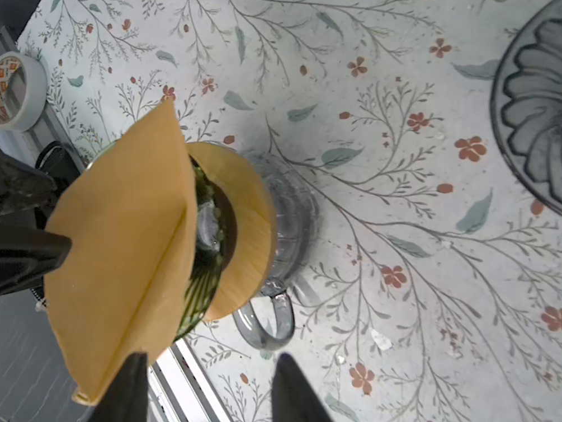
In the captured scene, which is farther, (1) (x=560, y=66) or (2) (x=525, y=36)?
(1) (x=560, y=66)

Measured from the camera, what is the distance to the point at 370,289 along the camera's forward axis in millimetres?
302

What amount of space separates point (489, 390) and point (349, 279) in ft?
0.328

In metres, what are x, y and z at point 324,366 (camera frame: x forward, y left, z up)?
(0.315, -0.029, -0.109)

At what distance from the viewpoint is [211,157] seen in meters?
0.220

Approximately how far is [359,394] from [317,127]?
7.42 inches

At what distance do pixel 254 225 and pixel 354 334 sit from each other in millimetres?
138

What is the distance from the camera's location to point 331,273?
31.1 centimetres

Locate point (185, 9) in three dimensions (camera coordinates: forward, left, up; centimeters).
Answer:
(34.3, 9.4, 18.7)

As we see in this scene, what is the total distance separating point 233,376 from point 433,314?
167 millimetres

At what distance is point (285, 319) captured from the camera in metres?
0.291

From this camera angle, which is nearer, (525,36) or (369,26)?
(525,36)

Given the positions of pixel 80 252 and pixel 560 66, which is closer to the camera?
pixel 80 252

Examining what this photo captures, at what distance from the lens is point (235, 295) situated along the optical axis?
0.713 feet

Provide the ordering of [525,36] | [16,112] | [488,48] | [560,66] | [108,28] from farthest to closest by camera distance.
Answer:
[16,112]
[108,28]
[488,48]
[560,66]
[525,36]

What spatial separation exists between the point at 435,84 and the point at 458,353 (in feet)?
0.558

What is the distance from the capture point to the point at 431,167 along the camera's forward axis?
0.935 ft

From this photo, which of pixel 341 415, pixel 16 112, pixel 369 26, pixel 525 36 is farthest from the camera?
pixel 16 112

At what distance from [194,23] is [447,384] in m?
0.339

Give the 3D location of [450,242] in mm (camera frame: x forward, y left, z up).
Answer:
(284, -110, -17)

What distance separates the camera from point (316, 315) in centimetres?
31.5

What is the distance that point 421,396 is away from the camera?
0.295 meters

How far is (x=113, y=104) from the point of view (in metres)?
0.376
